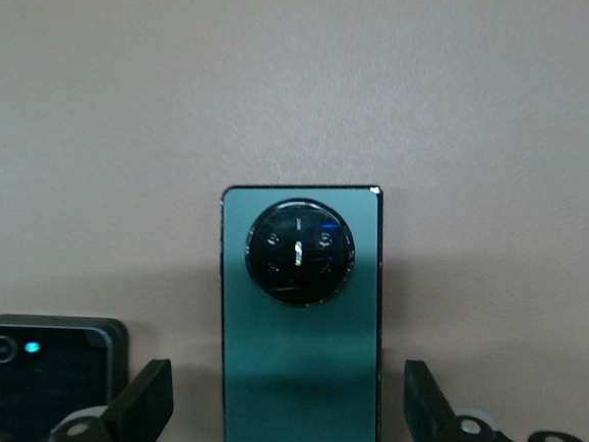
Is the pixel column number of the black phone at <44, 377> lower than that of the image's centre column? -> yes
From the viewpoint of someone facing the lens, which side is the black phone at <44, 377> on when compared to the green phone at <300, 328>, right or left? -> right
